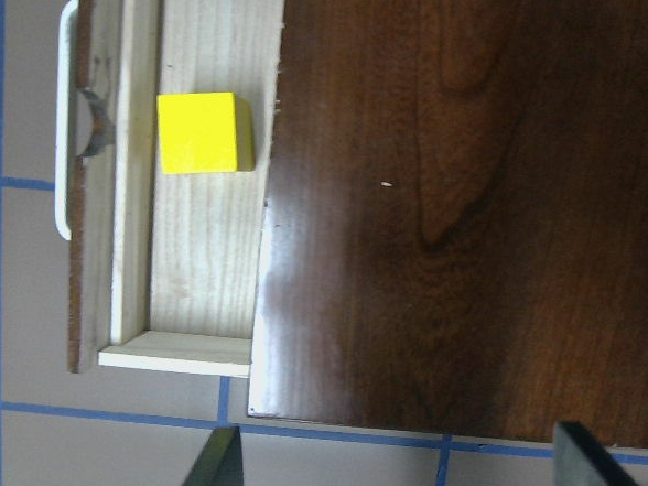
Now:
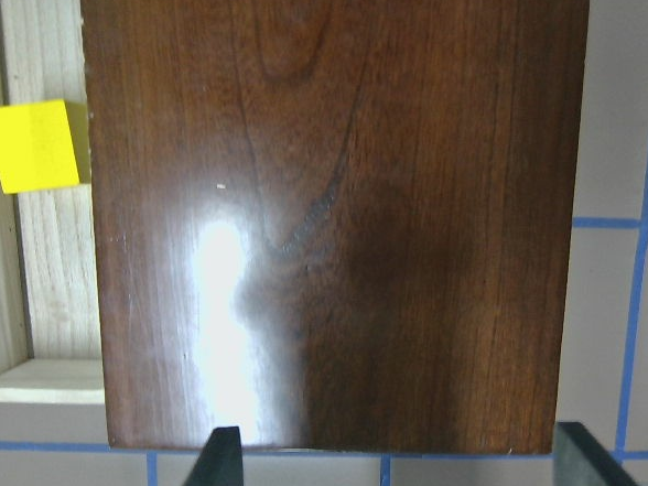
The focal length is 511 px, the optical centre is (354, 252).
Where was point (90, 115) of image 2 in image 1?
[277, 110]
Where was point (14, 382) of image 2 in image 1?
[147, 350]
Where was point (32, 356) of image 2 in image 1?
[148, 328]
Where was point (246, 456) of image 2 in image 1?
[312, 437]
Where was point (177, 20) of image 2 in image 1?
[367, 30]
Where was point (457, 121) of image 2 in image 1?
[608, 143]
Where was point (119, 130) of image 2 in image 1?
[300, 125]
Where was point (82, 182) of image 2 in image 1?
[239, 169]
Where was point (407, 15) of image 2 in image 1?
[574, 44]
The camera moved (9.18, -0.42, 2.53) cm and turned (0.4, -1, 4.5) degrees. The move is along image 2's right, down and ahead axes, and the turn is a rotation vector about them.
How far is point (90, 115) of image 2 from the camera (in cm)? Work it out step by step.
In image 1: (277, 110)
Lens distortion: small
Corrected for the turn = (277, 110) rotated by (-0.4, 1, -4.5) degrees = (276, 120)
Parallax in x = 276 - 90 = 186 px
Pixels from centre = 276 - 354 = -78 px
Depth = (focal length * move right - pixels from centre * move ahead) / parallax = (511 * 9.18 - (-78) * 2.53) / 186 = (4690.98 - (-197.34)) / 186 = 4888.32 / 186 = 26.3 cm
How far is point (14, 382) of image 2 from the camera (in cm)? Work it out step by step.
In image 1: (147, 350)
Lens distortion: small
Corrected for the turn = (147, 350) rotated by (-0.4, 1, -4.5) degrees = (165, 369)
Parallax in x = 165 - 14 = 151 px
Pixels from centre = 165 - 354 = -189 px
Depth = (focal length * move right - pixels from centre * move ahead) / parallax = (511 * 9.18 - (-189) * 2.53) / 151 = (4690.98 - (-478.17)) / 151 = 5169.15 / 151 = 34.2 cm
